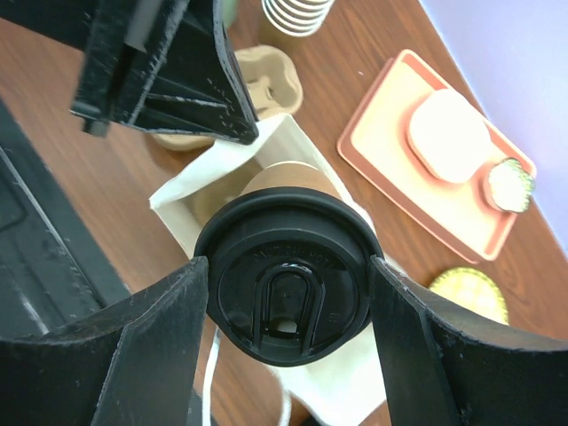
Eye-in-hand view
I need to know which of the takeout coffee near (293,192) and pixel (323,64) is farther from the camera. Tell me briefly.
Looks like pixel (323,64).

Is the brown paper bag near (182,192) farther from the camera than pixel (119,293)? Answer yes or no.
no

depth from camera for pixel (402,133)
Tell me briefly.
600 mm.

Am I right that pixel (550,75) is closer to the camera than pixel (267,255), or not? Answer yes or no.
no

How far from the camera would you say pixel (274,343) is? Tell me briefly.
157 mm or so.

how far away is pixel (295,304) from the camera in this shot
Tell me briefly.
Depth: 152 mm.

